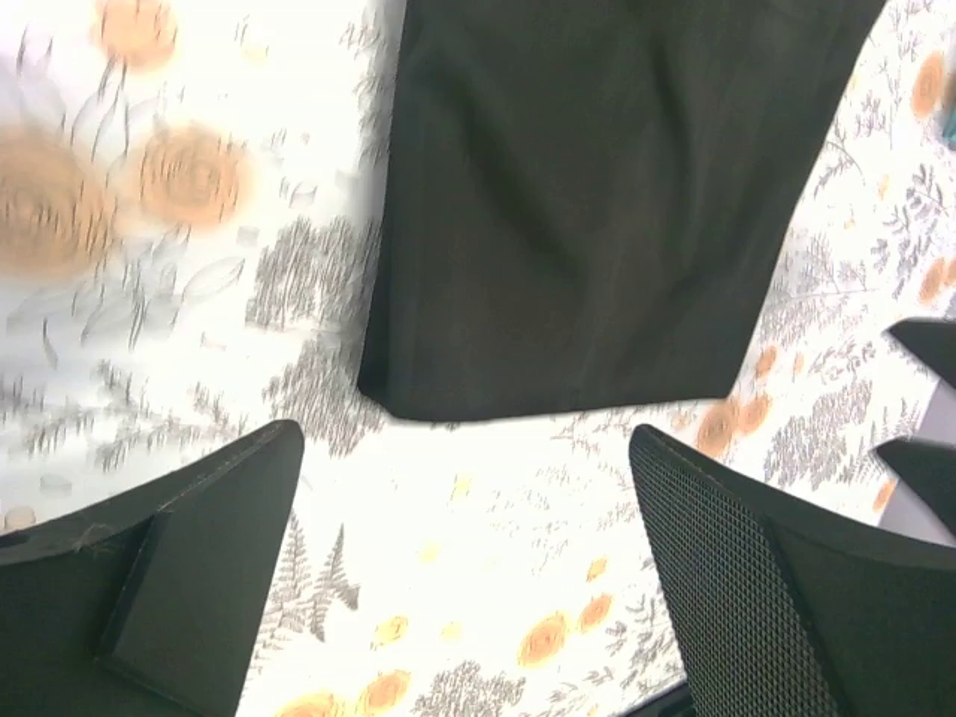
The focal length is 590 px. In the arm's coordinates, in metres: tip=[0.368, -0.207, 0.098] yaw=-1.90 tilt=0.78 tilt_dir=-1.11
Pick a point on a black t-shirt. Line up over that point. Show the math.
Black t-shirt: at (598, 194)
Spot straight below the gripper: (335, 349)
Gap right in the image ≈ 0.097 m
Gap up in the image ≈ 0.052 m
Image right, in the arm's axes = (cos(yaw), sin(yaw)) = (cos(-1.90), sin(-1.90)) = (-0.323, -0.946)
Image up, in the arm's axes = (-sin(yaw), cos(yaw)) = (0.946, -0.323)
Move = gap right × image right + gap up × image up = 0.097 × (-0.323, -0.946) + 0.052 × (0.946, -0.323) = (0.018, -0.109) m
Target = tip + move = (0.368, -0.207) + (0.018, -0.109) = (0.386, -0.316) m
Distance to move = √(0.018² + (-0.109)²) = 0.110 m
Lined up before moving (within 0.02 m)? 0.110 ≥ 0.02, so no
